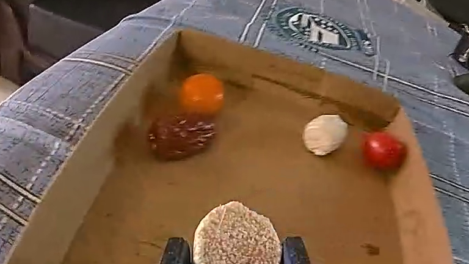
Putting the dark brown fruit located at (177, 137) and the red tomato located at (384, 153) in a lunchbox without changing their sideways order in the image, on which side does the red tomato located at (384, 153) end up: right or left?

right

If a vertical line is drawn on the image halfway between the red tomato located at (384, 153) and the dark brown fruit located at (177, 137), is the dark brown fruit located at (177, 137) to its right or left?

left

